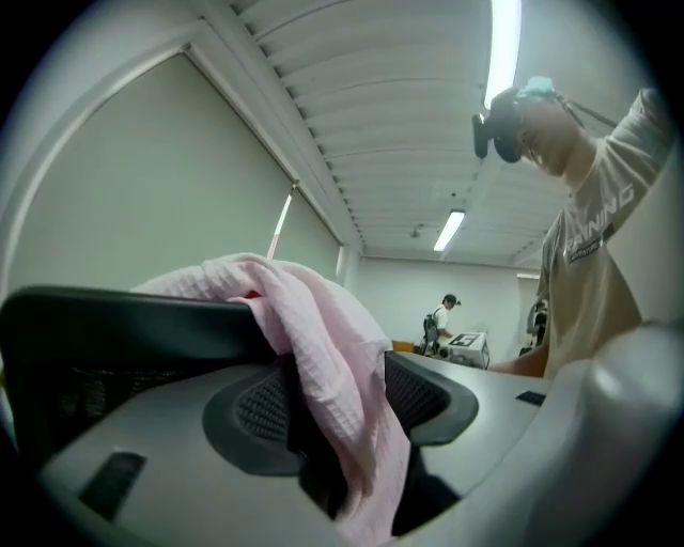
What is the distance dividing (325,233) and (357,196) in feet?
2.551

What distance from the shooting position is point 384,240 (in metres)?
3.458

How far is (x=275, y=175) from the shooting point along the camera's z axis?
1.430m

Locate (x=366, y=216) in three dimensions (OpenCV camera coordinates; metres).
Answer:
(0.400, -1.033, 2.737)

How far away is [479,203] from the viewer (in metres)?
1.581

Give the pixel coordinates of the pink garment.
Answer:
(326, 342)

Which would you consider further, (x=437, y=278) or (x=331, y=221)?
(x=437, y=278)

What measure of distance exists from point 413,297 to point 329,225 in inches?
90.55

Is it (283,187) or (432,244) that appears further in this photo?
(432,244)

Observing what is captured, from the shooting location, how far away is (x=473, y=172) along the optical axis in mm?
1363

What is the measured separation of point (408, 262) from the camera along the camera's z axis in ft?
11.786

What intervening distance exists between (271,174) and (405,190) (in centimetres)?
166.8

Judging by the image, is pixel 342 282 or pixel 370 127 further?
pixel 342 282

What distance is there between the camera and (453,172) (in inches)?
57.98

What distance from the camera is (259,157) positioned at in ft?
3.911

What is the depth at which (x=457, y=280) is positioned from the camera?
316.8 cm

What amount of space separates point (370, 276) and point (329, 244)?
4.693ft

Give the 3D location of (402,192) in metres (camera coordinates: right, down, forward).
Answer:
(0.813, -1.133, 2.016)
